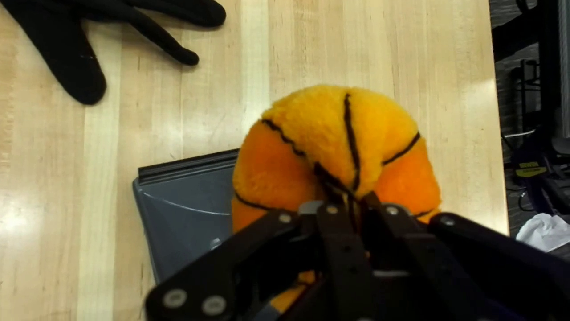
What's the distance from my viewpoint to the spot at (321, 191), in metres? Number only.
0.152
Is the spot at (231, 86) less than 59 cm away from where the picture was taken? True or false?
True
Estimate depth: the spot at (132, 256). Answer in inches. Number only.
10.7
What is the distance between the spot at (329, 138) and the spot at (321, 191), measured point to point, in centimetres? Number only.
2.5
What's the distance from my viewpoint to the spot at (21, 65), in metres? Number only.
0.265
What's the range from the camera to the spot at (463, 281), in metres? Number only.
0.082
